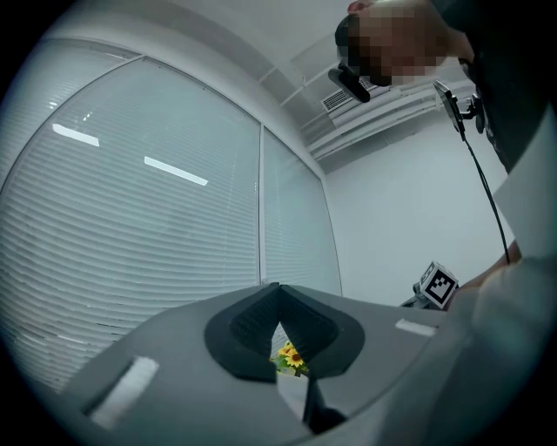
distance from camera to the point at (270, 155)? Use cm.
Around 95.8 centimetres.

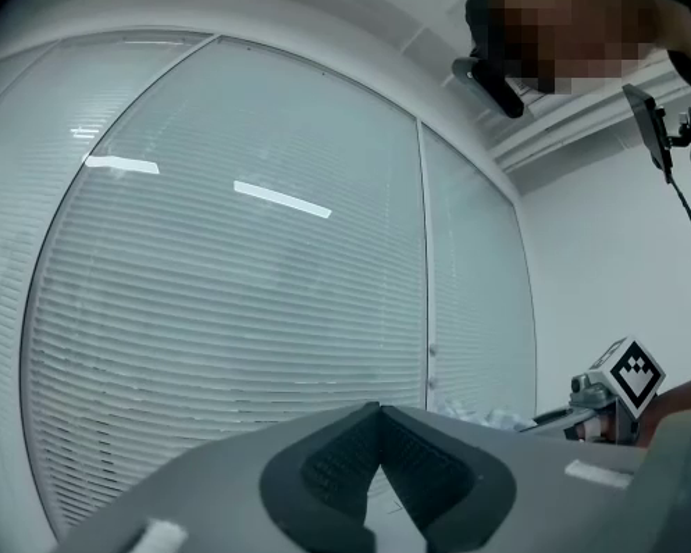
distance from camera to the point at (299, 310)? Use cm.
Around 49.7 centimetres.

